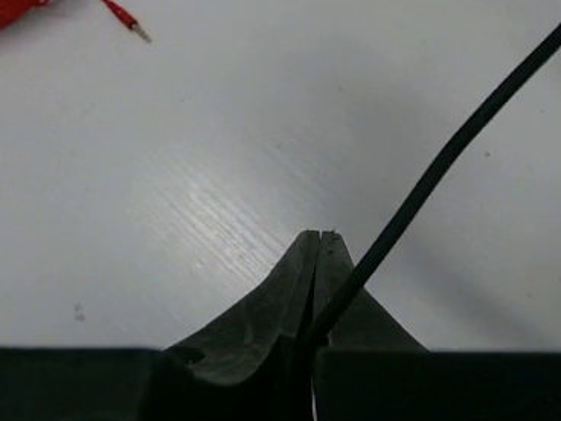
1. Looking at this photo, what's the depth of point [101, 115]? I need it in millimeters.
350mm
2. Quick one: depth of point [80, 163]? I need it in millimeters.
341mm
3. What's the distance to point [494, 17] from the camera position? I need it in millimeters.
328mm
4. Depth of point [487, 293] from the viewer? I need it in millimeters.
279mm
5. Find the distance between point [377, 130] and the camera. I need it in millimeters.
317mm
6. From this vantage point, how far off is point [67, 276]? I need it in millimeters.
320mm
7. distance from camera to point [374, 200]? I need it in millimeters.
304mm
